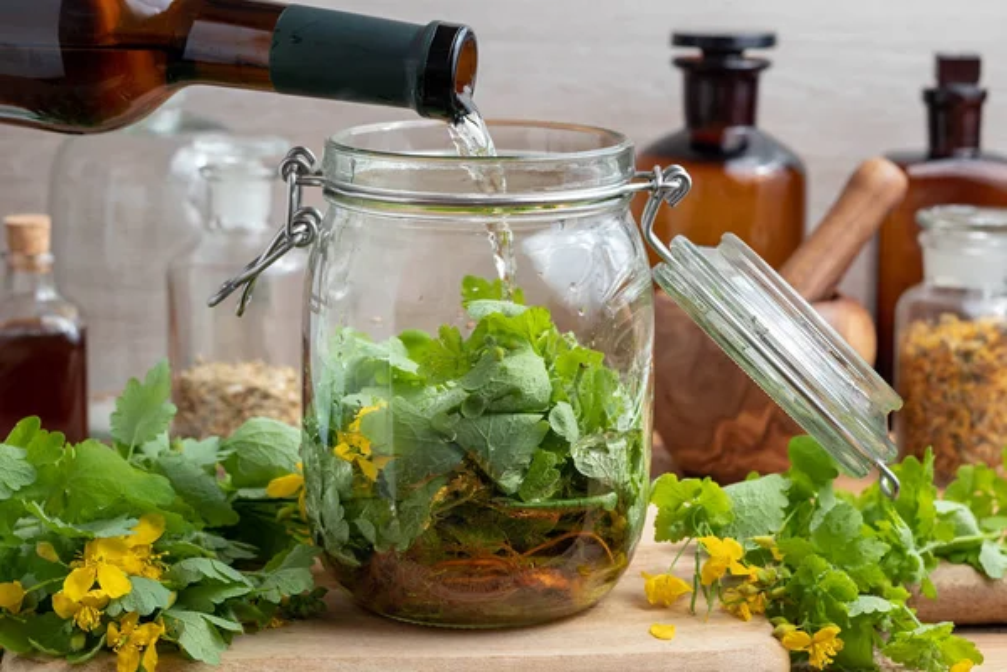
Say the depth of the jar with metal clamp seen at 514,363. Tell me briefly.
Roughly 69.6 centimeters.
Please tell me whether the jar of dried herbs seen at 222,338 or the green herb inside jar seen at 475,469 is farther from the camera. Tell me briefly.
It's the jar of dried herbs.
Say the depth of the metal clasp on jar seen at 313,217. Tell me briefly.
Roughly 74.3 centimeters.
Looking at this photo, what's the depth of the spot at pixel 462,570? Tell me briefly.
The spot at pixel 462,570 sits about 70.2 centimeters away.
is the spot at pixel 638,289 further away than 30 centimeters from cam
yes
